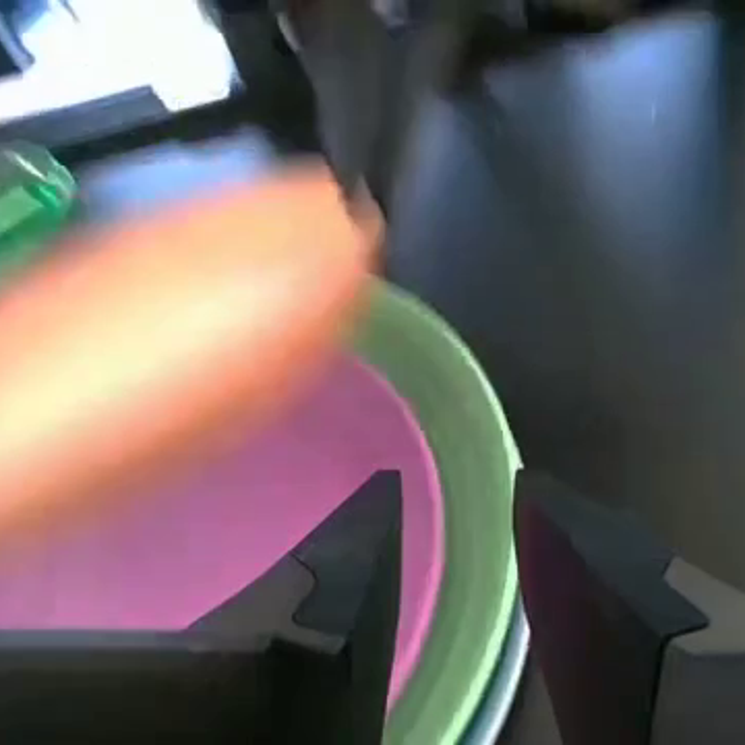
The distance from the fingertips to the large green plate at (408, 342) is 17.4 cm.
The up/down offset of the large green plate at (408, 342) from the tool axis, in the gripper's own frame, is 2.6 cm down.
